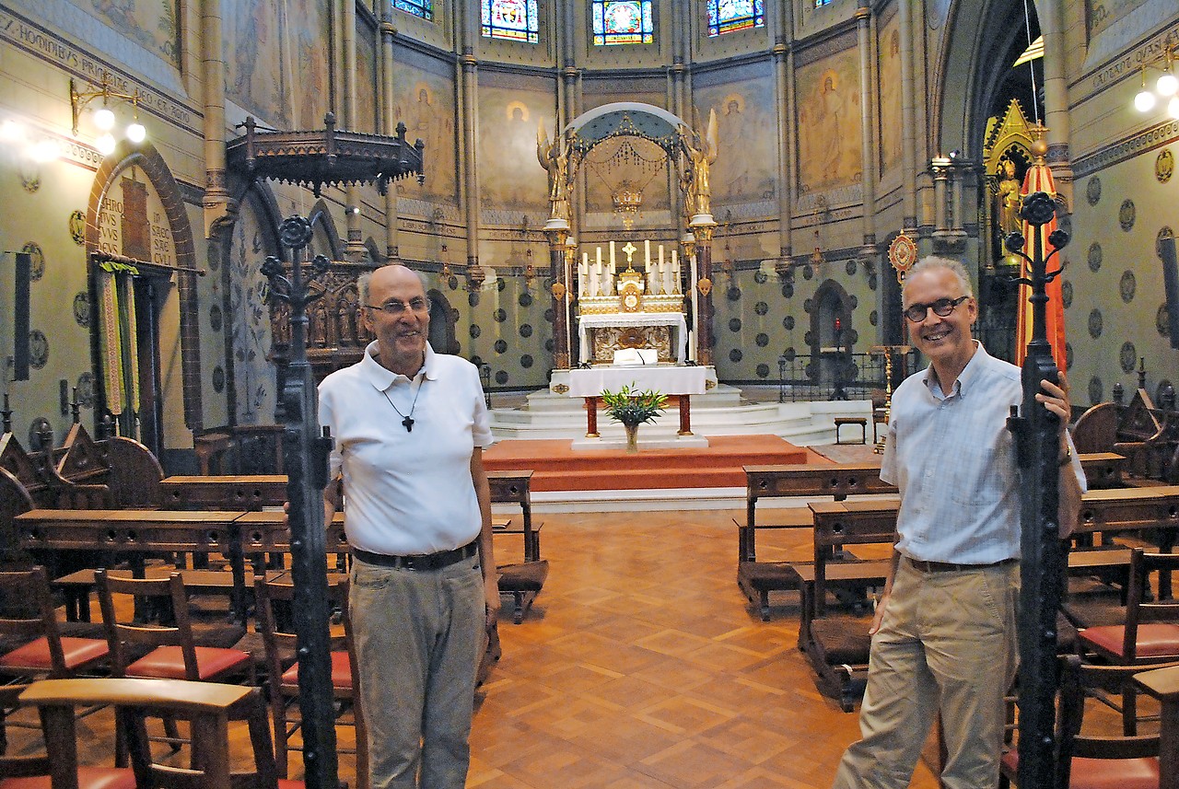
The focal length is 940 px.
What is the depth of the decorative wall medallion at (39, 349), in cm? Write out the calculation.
Endpoints: (39, 329), (39, 369)
Physical span ≈ 31.9 cm
Span in the image = 369 - 329 = 40 px
Depth = focal length · physical span / span in the image = 940 · 31.9 / 40 = 749.6 cm
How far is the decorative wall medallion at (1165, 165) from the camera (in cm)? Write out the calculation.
Endpoints: (1167, 148), (1161, 183)
Physical span ≈ 34.3 cm
Span in the image = √((1167 - 1161)² + (183 - 148)²) = 36 px
Depth = focal length · physical span / span in the image = 940 · 34.3 / 36 = 895.6 cm
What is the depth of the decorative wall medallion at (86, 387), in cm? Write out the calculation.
Endpoints: (85, 371), (85, 407)
Physical span ≈ 31.5 cm
Span in the image = 407 - 371 = 36 px
Depth = focal length · physical span / span in the image = 940 · 31.5 / 36 = 822.5 cm
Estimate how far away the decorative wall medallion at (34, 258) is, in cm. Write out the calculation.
Endpoints: (28, 241), (40, 279)
Physical span ≈ 31.8 cm
Span in the image = √((40 - 28)² + (279 - 241)²) = 40 px
Depth = focal length · physical span / span in the image = 940 · 31.8 / 40 = 747.3 cm
